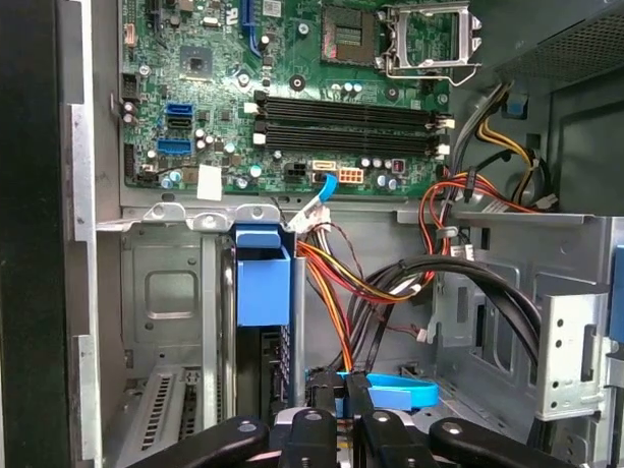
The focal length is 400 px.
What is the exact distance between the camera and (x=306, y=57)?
30.8 cm

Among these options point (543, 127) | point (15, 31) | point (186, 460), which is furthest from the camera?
point (543, 127)

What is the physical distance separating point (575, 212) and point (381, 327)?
0.641 ft

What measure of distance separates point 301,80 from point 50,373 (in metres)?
0.253

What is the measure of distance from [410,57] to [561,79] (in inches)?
4.83

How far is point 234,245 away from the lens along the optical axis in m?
0.164

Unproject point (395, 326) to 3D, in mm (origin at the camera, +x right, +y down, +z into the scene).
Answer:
(74, 82, 356)

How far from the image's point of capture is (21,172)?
125mm

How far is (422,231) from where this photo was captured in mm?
327

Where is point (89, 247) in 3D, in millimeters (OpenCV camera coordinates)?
(-77, 5, 138)

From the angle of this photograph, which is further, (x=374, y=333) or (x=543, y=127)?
(x=543, y=127)

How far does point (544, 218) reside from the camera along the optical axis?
0.233 m

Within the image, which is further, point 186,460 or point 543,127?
point 543,127

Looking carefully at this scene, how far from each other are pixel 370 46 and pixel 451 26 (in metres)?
0.072

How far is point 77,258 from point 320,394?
0.326ft

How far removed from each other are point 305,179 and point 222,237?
6.08 inches

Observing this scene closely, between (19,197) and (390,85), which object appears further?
(390,85)

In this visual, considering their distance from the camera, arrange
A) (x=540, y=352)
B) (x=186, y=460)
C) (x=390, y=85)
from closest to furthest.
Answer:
(x=186, y=460), (x=540, y=352), (x=390, y=85)

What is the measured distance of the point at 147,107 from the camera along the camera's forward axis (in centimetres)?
28.3

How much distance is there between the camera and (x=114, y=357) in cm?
25.8

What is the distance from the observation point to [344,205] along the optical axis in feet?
1.089

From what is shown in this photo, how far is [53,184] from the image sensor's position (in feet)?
0.420

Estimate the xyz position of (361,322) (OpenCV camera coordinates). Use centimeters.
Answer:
(3.5, 6.2, 28.1)
